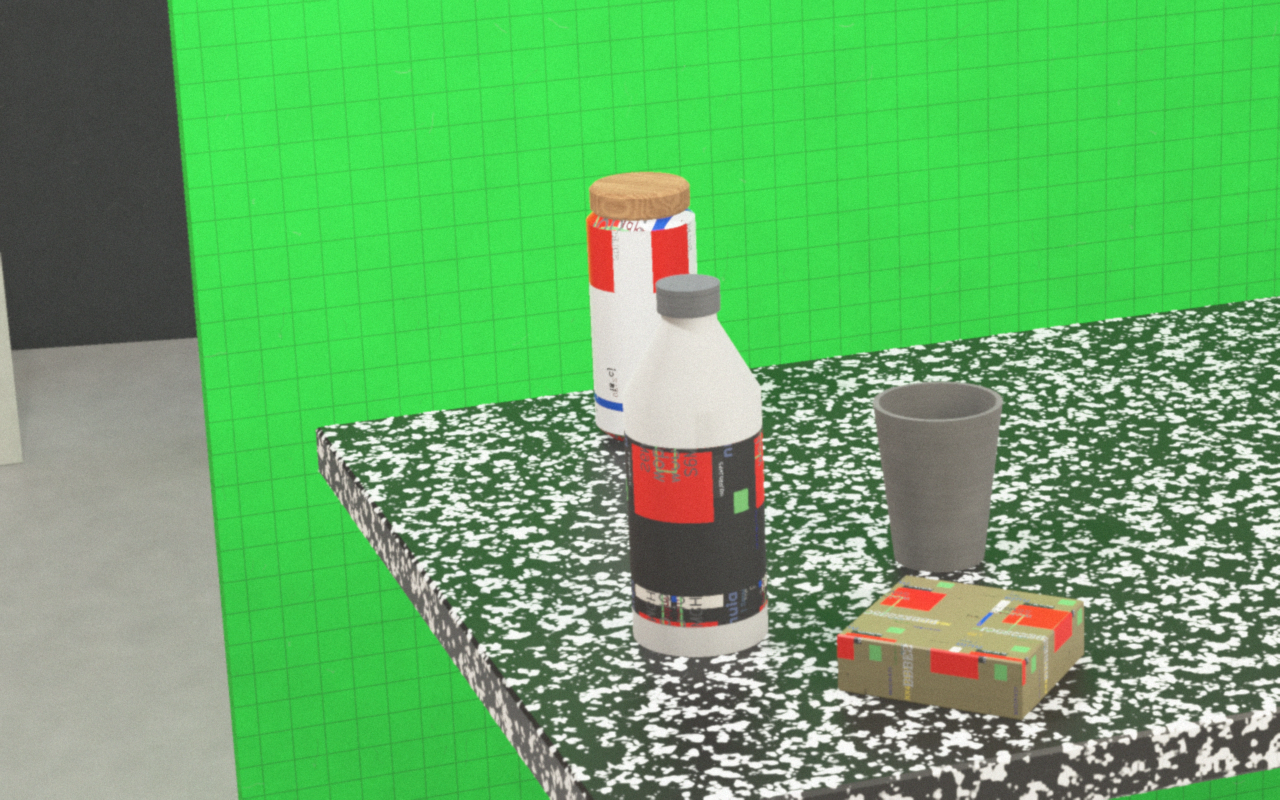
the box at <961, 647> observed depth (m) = 1.39
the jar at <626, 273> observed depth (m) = 1.73
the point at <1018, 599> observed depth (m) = 1.44
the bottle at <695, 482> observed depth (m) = 1.44
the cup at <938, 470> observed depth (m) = 1.53
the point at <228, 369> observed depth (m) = 2.15
